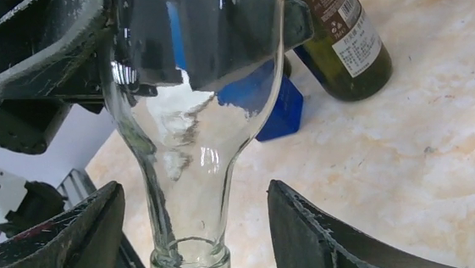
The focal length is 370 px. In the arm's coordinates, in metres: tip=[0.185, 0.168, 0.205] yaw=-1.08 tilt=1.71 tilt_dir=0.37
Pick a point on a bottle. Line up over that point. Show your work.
Bottle: pixel (344, 54)
Spot straight below the gripper: (196, 187)
Offset right in the picture ≈ 0.072 m
Offset up in the picture ≈ 0.214 m
Picture right, in the arm's axes = (cos(yaw), sin(yaw)) = (cos(-1.08), sin(-1.08)) = (0.471, -0.882)
Picture up, in the arm's axes = (-sin(yaw), cos(yaw)) = (0.882, 0.471)
Move = offset right * picture right + offset up * picture up = 0.072 * (0.471, -0.882) + 0.214 * (0.882, 0.471) = (0.223, 0.037) m
Goal = tip + move = (0.185, 0.168) + (0.223, 0.037) = (0.408, 0.205) m
Length of the move = sqrt(0.223^2 + 0.037^2) = 0.226 m
Lined up before the move (within 0.02 m)? 0.226 >= 0.02, so no
